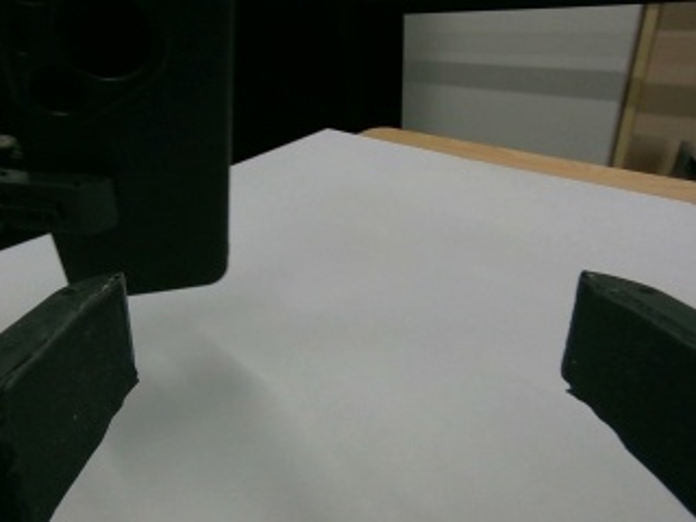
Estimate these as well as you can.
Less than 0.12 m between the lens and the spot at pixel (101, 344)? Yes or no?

yes

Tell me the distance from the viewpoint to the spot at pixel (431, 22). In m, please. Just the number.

1.599

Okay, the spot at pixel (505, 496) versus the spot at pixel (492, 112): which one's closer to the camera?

spot at pixel (505, 496)

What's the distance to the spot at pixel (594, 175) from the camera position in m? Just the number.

0.491

